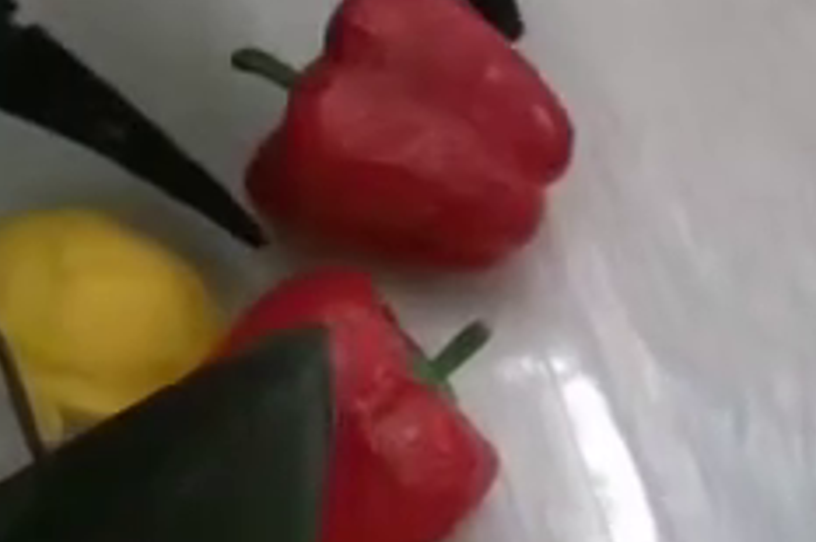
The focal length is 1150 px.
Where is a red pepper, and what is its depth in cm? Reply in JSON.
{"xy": [411, 124], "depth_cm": 28.1}
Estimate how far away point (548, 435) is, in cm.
30.7
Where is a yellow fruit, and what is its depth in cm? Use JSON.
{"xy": [85, 316], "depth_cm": 26.2}
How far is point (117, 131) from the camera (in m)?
0.255
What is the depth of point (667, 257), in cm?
33.3
